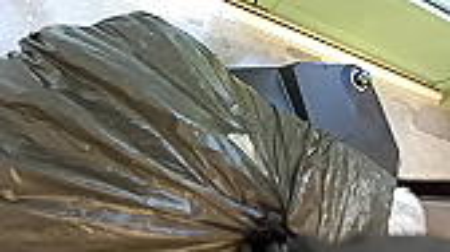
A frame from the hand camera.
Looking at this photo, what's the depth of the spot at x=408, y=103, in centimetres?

113.8 cm

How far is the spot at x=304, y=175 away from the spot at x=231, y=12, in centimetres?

85.3 cm

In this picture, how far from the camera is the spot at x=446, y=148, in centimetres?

116.4 cm

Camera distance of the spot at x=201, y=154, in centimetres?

12.4 cm

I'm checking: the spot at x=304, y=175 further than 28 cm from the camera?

no

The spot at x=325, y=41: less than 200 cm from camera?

yes

